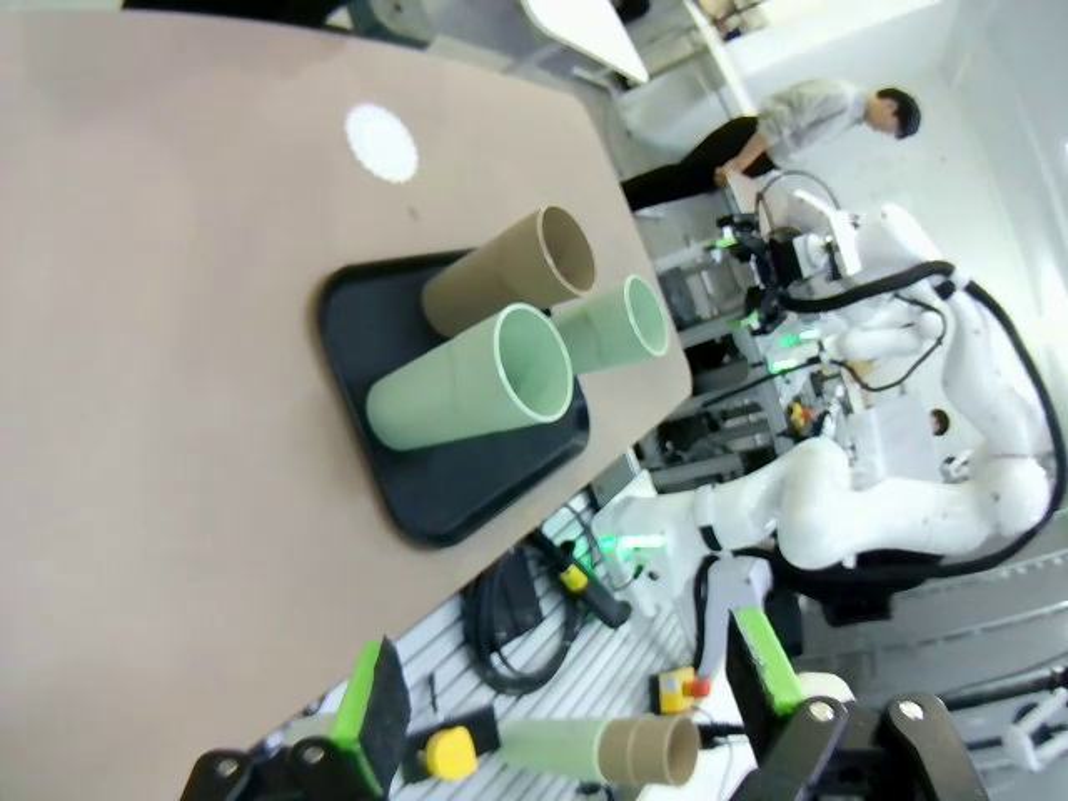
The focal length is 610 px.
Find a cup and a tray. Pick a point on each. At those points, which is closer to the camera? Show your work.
Cup: at (539, 262), depth ≈ 49.5 cm
Tray: at (443, 491), depth ≈ 54.8 cm
Comparison: 49.5 < 54.8
Answer: cup
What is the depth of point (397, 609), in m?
0.474
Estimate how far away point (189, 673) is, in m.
0.325
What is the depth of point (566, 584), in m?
0.854
